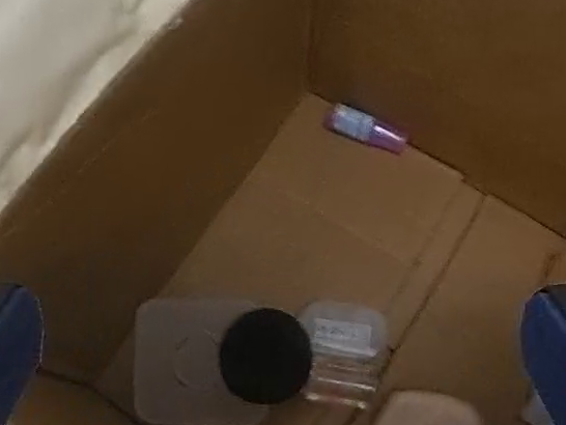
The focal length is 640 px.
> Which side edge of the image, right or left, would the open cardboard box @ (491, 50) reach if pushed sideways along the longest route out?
Left
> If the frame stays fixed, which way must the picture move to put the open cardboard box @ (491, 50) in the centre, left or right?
Left
